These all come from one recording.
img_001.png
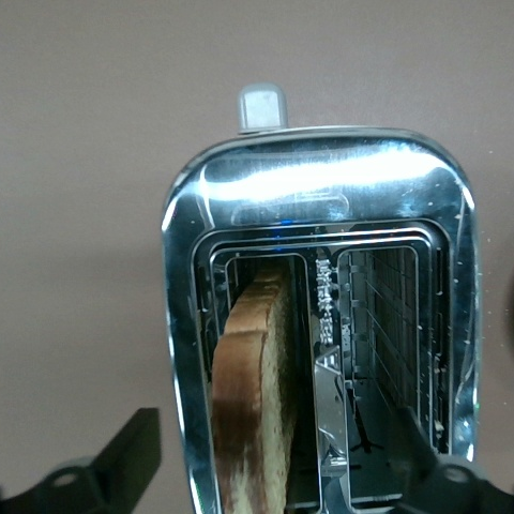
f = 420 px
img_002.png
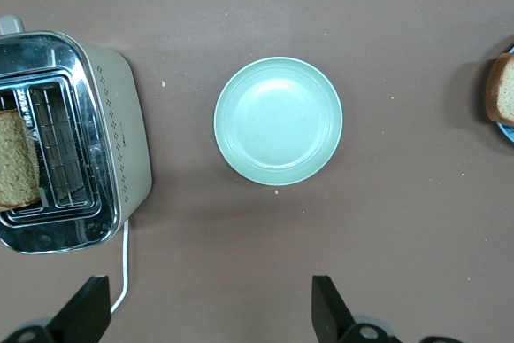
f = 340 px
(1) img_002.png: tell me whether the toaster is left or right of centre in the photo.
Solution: left
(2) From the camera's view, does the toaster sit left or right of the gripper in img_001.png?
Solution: right
